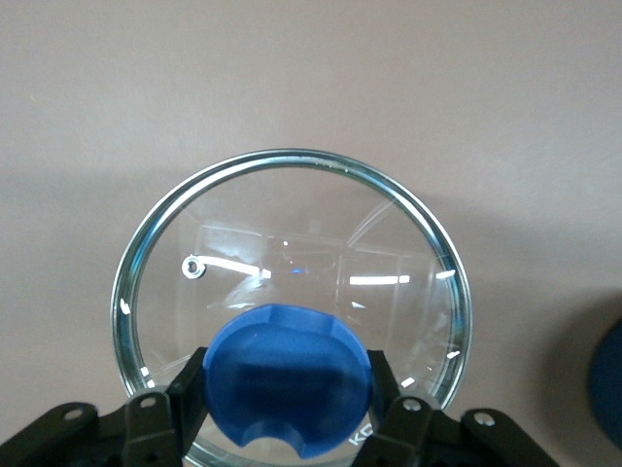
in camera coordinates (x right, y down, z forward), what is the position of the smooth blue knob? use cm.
(-0.9, 5.0, 13.5)

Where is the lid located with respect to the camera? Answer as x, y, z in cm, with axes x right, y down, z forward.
(-1.8, 4.6, 31.7)

